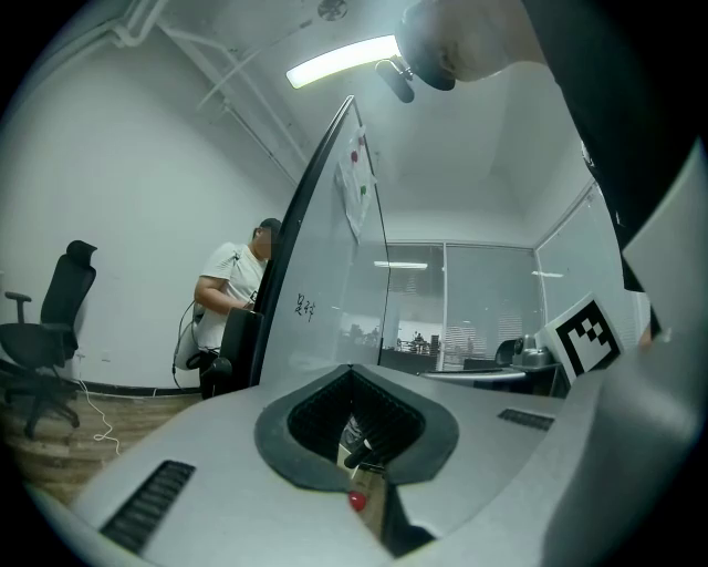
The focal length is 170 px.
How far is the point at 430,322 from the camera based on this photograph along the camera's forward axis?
1.657m

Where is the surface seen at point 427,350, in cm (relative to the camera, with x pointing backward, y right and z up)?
(-157.7, 78.7, -69.4)

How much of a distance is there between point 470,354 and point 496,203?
205.4cm

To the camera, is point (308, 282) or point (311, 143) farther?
point (311, 143)

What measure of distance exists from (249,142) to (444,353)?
3471 millimetres

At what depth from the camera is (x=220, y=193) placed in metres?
1.435

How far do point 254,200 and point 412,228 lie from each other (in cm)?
208.8

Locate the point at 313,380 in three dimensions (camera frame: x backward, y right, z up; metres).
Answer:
(-0.084, -0.021, -0.054)

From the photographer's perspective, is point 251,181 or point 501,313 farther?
point 251,181

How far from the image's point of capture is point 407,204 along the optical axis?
7.192 feet

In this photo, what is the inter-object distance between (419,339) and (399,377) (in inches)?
70.17

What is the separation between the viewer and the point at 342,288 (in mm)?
342

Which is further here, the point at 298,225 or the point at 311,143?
the point at 311,143

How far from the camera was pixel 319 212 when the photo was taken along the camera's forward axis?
22.5 centimetres

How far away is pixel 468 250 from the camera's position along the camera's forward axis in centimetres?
174.8

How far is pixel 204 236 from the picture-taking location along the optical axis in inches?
52.87

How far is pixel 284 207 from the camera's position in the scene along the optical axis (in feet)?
7.805

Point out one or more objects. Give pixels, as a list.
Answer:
- red cap (356, 502)
- person (235, 291)
